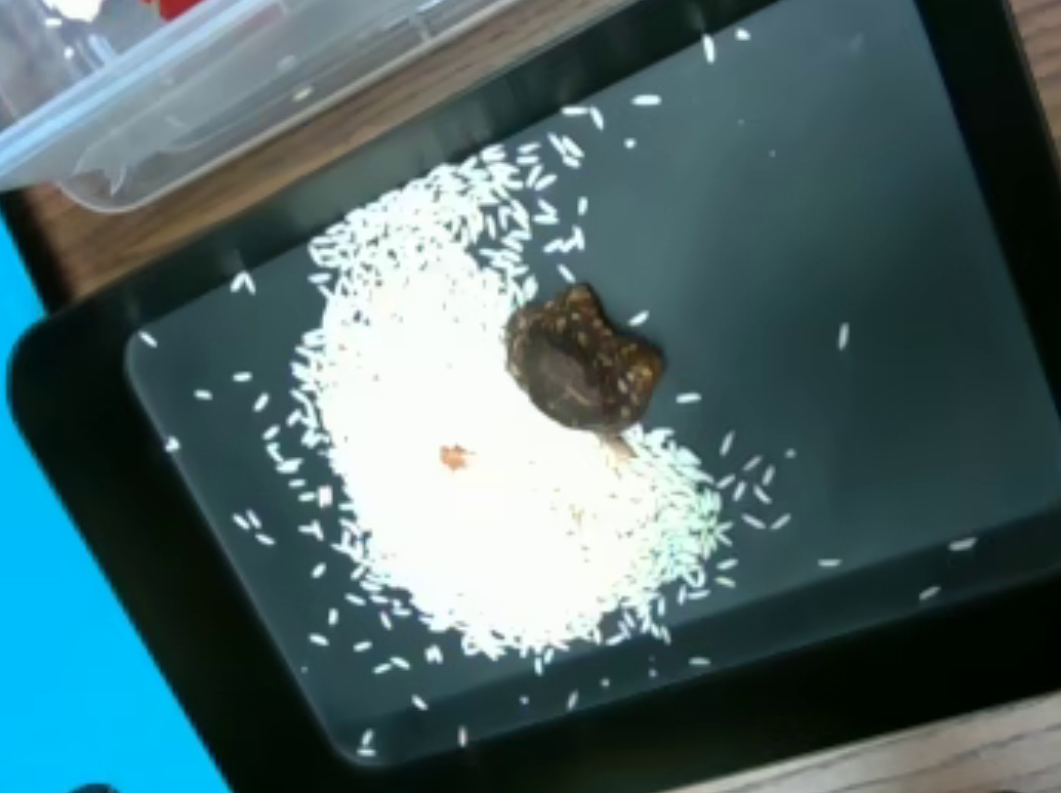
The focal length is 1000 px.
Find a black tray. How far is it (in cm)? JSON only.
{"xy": [961, 425], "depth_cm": 26.4}
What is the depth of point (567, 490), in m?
0.29
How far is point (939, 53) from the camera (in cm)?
23.5
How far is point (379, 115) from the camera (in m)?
0.27
